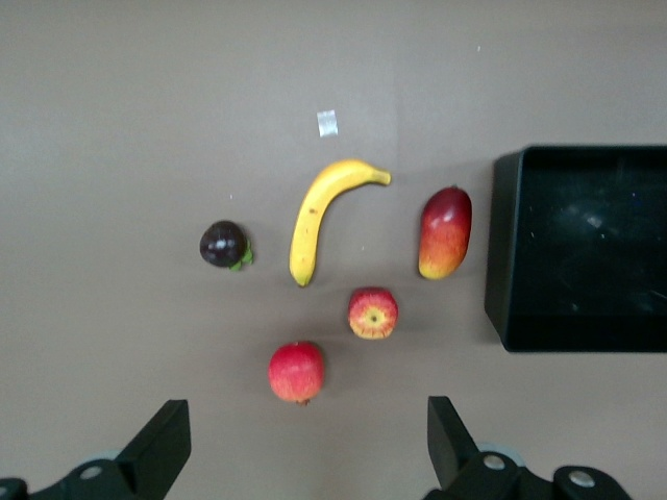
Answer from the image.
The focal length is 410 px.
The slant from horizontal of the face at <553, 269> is 0 degrees.
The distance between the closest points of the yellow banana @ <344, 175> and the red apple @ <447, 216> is 53 millimeters.
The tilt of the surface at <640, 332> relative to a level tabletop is 83 degrees.
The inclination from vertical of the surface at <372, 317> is 82 degrees.
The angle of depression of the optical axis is 80 degrees.
